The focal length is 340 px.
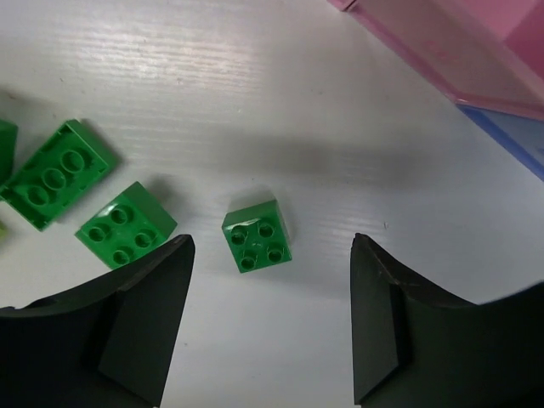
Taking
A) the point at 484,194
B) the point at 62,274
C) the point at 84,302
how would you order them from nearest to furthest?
the point at 84,302 < the point at 484,194 < the point at 62,274

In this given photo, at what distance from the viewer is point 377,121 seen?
17.7 cm

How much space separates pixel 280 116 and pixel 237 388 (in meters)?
0.203

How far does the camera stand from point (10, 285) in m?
0.223

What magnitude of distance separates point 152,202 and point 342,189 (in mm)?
104

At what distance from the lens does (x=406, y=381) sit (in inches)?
2.84

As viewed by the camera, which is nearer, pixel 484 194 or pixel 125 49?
pixel 125 49

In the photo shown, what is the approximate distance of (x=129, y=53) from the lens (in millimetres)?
168

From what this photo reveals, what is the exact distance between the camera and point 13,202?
188mm

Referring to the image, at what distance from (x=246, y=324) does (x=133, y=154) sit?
0.133 meters

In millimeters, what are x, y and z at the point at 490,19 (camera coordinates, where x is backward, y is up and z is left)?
(-156, 89, -103)

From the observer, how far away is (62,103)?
0.178 m

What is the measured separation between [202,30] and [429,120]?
4.93 inches

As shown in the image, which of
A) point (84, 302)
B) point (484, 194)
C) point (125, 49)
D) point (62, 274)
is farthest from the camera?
point (62, 274)

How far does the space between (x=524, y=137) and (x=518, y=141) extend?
0.016m

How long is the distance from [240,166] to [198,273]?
0.252 feet

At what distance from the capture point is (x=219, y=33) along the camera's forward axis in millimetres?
163

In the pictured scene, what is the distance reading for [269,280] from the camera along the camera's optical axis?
0.216m

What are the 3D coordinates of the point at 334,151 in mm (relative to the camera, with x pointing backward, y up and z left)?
(-183, 30, -34)

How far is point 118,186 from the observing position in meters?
0.195

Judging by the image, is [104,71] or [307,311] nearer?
[104,71]

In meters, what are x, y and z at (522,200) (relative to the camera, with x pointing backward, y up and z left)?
(-0.190, 0.004, -0.144)

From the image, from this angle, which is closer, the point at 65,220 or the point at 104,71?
the point at 104,71
